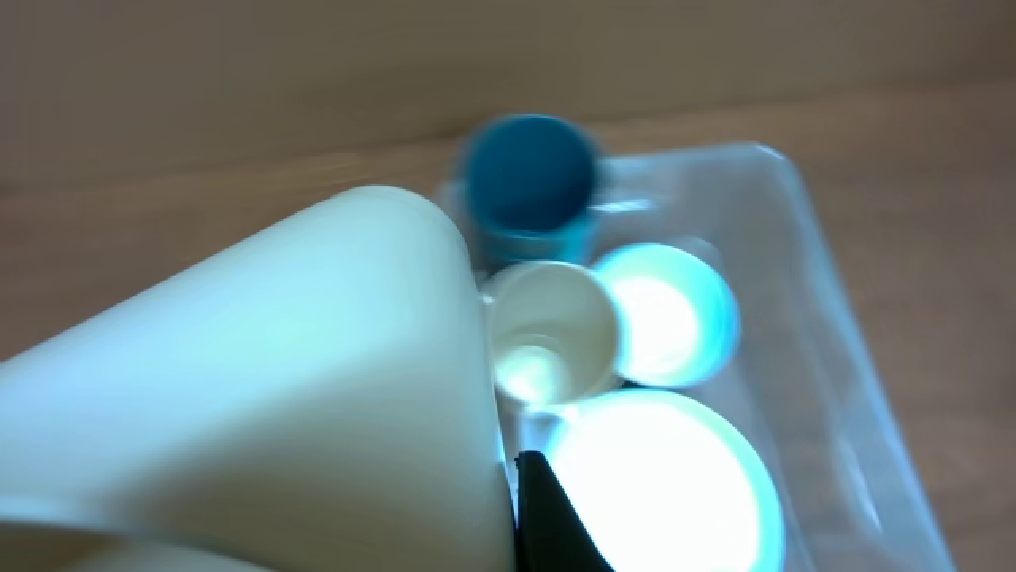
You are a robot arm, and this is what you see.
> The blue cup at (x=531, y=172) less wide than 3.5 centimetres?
Nope
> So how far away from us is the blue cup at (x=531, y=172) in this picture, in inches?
Roughly 14.2 inches
